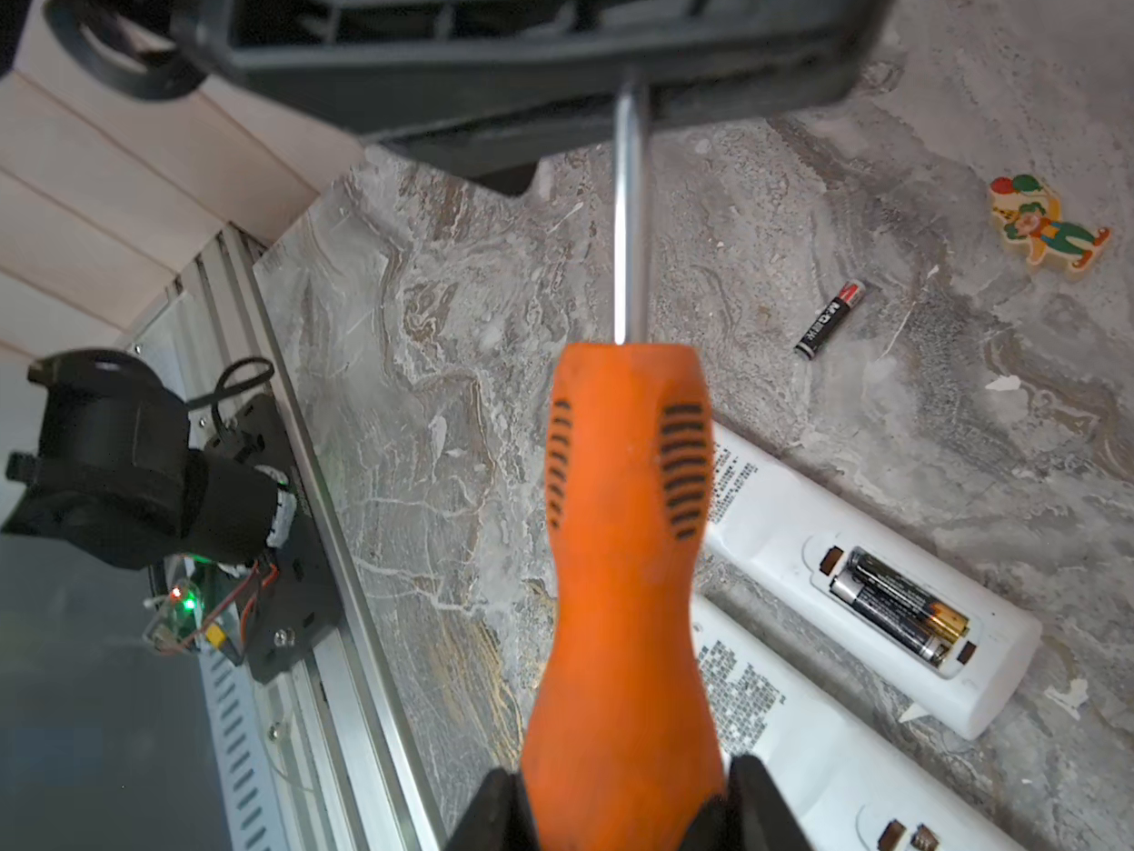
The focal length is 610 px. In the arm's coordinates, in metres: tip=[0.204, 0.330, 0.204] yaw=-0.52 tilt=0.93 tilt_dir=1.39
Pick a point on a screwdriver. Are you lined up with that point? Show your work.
Screwdriver: pixel (621, 756)
Spot straight below the gripper: (607, 798)
Offset right in the picture ~ 0.011 m
Offset up in the picture ~ 0.006 m
Picture right, in the arm's axes = (cos(yaw), sin(yaw)) = (cos(-0.52), sin(-0.52)) = (0.868, -0.497)
Picture up, in the arm's axes = (-sin(yaw), cos(yaw)) = (0.497, 0.868)
Move = offset right * picture right + offset up * picture up = 0.011 * (0.868, -0.497) + 0.006 * (0.497, 0.868) = (0.013, 0.000) m
Target = tip + move = (0.204, 0.330) + (0.013, 0.000) = (0.217, 0.330) m
Length of the move = sqrt(0.013**2 + 0.000**2) = 0.013 m
Lined up (within 0.02 m)? 0.013 < 0.02, so yes
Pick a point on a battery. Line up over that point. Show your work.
Battery: pixel (851, 290)
Spot straight below the gripper: (607, 798)
Offset right in the picture ~ 0.052 m
Offset up in the picture ~ 0.190 m
Picture right, in the arm's axes = (cos(yaw), sin(yaw)) = (cos(-0.52), sin(-0.52)) = (0.868, -0.497)
Picture up, in the arm's axes = (-sin(yaw), cos(yaw)) = (0.497, 0.868)
Move = offset right * picture right + offset up * picture up = 0.052 * (0.868, -0.497) + 0.190 * (0.497, 0.868) = (0.140, 0.139) m
Target = tip + move = (0.204, 0.330) + (0.140, 0.139) = (0.344, 0.469) m
Length of the move = sqrt(0.140**2 + 0.139**2) = 0.197 m
Already lined up (within 0.02 m)? 0.197 >= 0.02, so no
